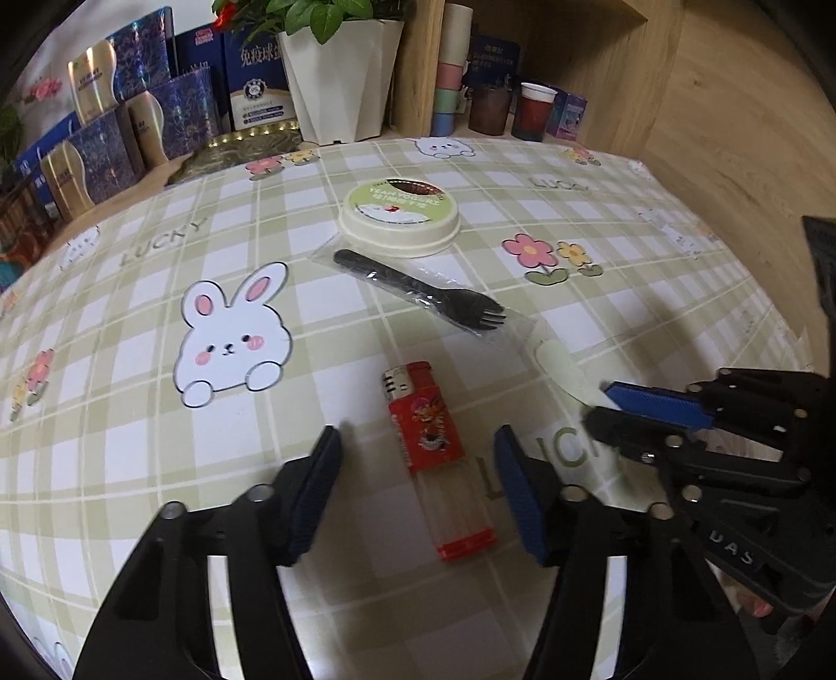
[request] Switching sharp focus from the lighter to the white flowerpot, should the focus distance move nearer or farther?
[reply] farther
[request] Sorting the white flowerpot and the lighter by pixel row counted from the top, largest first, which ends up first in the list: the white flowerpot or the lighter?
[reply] the lighter
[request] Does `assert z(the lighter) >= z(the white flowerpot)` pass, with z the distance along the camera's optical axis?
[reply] no
